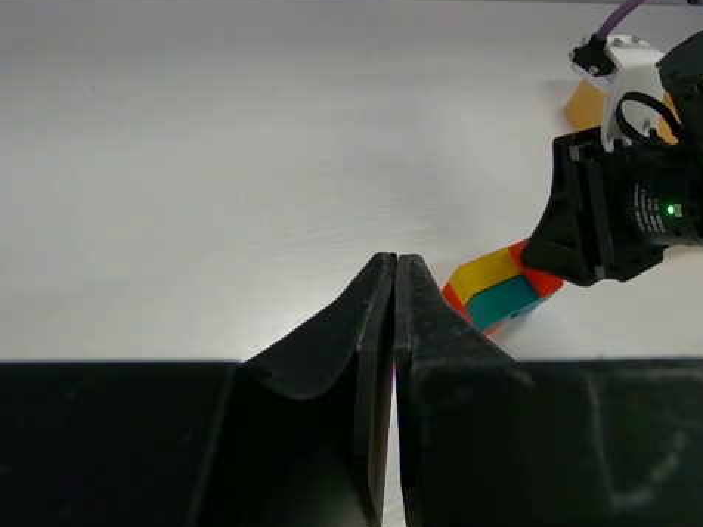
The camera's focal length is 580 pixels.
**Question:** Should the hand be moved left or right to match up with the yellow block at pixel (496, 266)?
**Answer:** right

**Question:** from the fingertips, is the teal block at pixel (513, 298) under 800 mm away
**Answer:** yes

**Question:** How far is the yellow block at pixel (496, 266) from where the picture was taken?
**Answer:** around 460 mm

